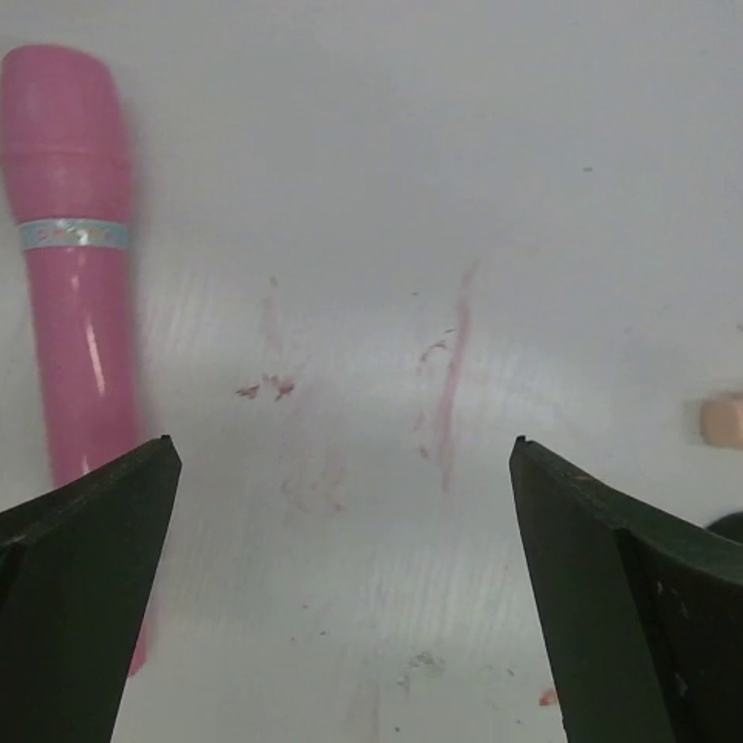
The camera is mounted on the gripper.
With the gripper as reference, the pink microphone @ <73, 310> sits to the left.
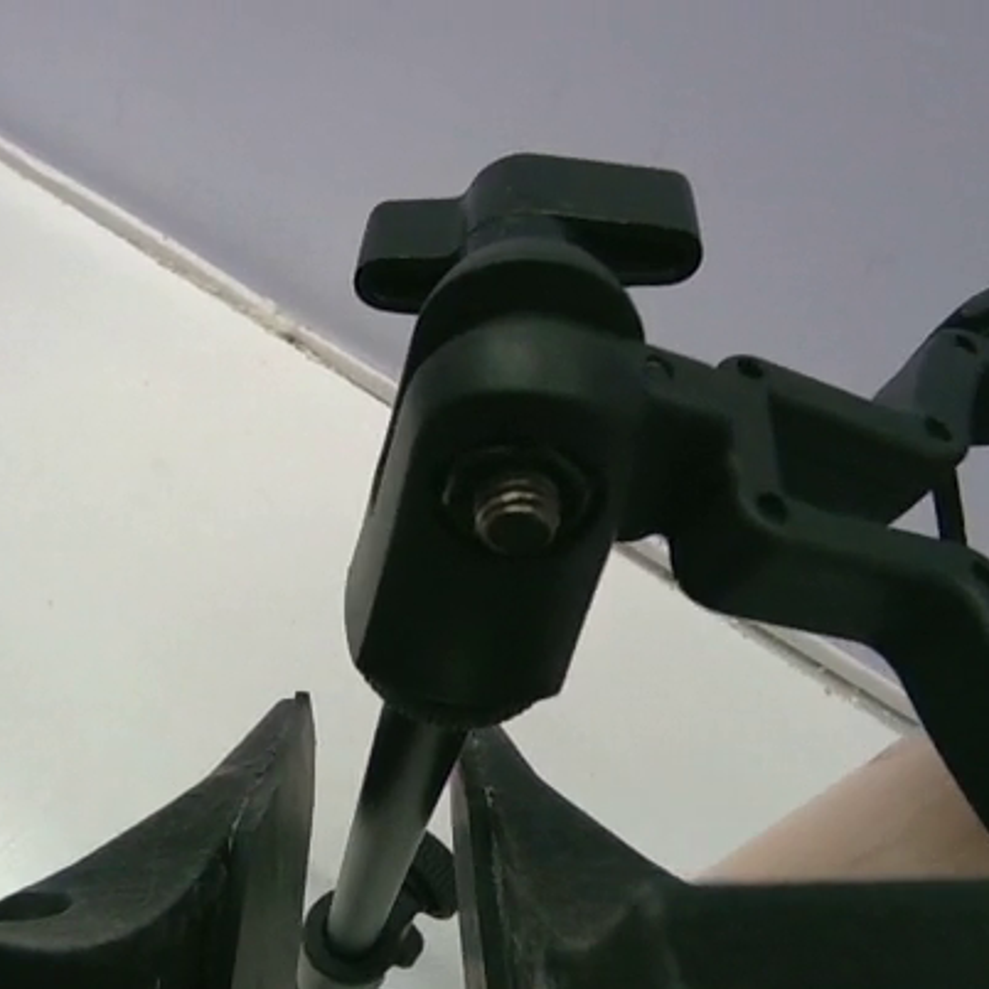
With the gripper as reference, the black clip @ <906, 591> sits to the right.
